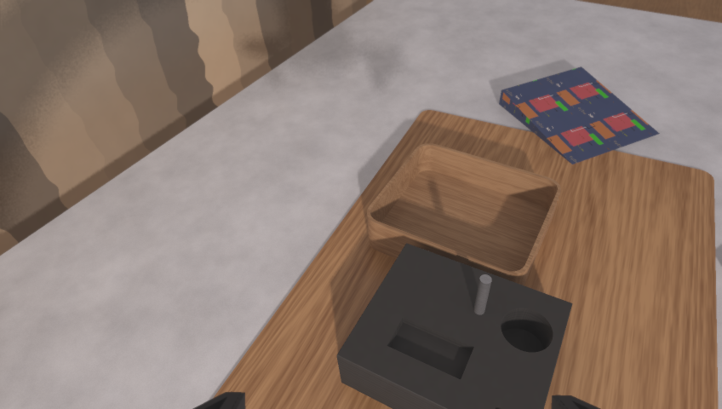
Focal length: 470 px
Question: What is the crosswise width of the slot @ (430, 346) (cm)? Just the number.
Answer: 2.4

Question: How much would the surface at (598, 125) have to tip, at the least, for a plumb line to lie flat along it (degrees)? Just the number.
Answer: 81

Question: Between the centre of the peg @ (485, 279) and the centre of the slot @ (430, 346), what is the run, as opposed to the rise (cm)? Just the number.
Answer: 4.4

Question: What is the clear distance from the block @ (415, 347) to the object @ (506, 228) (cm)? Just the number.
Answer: 0.7

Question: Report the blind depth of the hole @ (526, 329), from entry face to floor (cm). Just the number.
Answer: 2.5

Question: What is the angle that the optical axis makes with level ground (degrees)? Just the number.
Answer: 44

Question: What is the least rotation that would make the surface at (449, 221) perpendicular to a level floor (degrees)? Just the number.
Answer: 90

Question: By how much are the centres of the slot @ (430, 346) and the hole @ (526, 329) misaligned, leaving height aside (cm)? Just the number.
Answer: 6.4

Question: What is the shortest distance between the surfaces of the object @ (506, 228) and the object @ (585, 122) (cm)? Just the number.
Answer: 7.4

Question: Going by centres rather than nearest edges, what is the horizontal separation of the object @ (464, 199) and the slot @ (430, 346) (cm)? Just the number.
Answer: 14.5

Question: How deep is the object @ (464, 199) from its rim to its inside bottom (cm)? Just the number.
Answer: 3.2

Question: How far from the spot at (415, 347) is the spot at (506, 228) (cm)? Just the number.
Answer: 15.9

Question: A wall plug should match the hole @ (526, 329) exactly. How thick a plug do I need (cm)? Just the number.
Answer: 3.3

